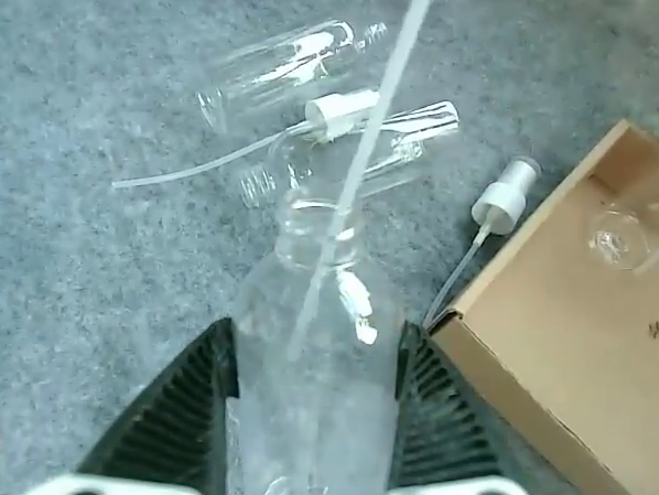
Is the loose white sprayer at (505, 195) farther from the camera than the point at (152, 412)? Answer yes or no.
Yes

